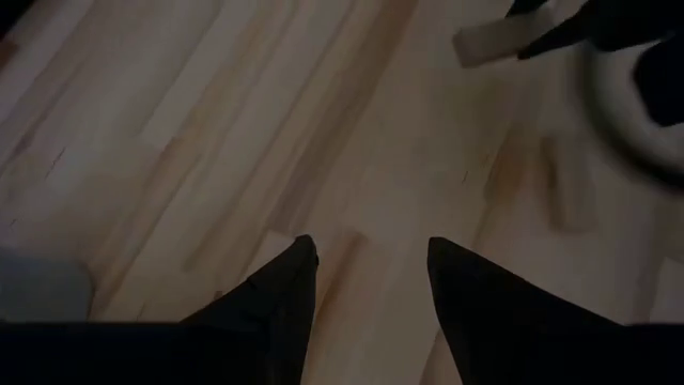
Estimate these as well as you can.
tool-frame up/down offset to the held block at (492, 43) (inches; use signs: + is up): 2.9
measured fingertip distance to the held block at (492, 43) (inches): 8.1
